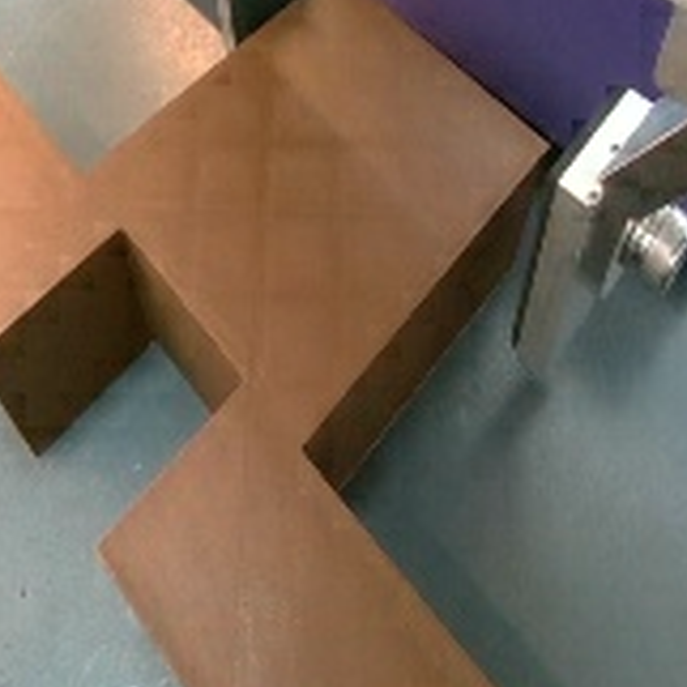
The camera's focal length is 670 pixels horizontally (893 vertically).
estimated depth of the spot at (49, 219) (cm) ... 12.2
the spot at (164, 390) to the spot at (296, 347) straight line (cm) ... 4.3
the spot at (164, 390) distance to camera (cm) ... 14.2
depth to the spot at (232, 258) (cm) ... 12.0
the spot at (292, 531) depth (cm) ... 10.0
camera depth of the spot at (343, 659) (cm) ... 9.3
distance from camera to the spot at (138, 586) (cm) ... 9.6
